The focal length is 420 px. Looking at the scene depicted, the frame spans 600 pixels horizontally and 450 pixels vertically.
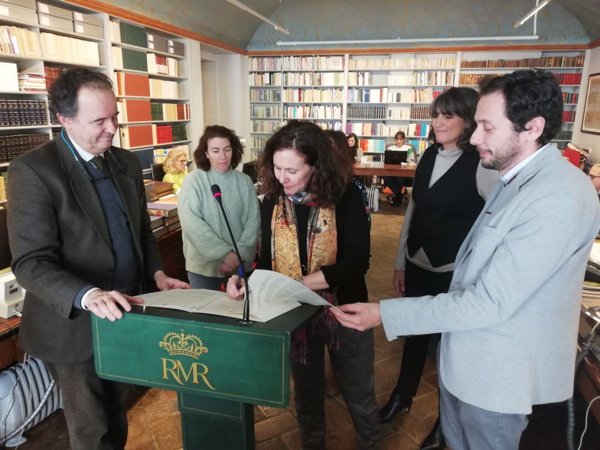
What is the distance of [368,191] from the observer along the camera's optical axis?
810 cm

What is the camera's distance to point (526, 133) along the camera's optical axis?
1.14m

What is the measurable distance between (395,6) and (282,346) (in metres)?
9.10

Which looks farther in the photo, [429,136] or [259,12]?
[259,12]

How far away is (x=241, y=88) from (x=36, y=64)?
207 inches

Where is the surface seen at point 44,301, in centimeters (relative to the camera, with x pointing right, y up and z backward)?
(-83, -25, -135)

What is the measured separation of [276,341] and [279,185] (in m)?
0.88

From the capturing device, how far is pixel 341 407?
2.55m

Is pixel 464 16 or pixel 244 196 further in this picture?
pixel 464 16

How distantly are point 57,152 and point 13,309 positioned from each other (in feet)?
3.71

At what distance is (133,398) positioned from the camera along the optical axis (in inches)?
103

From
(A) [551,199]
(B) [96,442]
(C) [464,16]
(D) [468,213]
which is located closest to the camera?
(A) [551,199]

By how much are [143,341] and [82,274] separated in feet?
1.64

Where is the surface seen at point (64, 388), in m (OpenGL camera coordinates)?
(-0.86, -0.60, -1.53)

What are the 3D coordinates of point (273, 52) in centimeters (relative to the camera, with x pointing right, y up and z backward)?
(-60, 390, -938)

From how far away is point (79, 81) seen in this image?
1.39 meters

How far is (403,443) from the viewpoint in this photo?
2.25 meters

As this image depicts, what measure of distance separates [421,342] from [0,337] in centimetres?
216

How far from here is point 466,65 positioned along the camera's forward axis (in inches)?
338

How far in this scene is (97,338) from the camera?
1.18 meters

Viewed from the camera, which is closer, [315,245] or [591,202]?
[591,202]

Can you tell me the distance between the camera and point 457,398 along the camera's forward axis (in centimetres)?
145

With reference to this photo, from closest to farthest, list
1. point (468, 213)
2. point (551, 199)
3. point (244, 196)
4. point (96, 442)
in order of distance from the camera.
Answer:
point (551, 199) → point (96, 442) → point (468, 213) → point (244, 196)
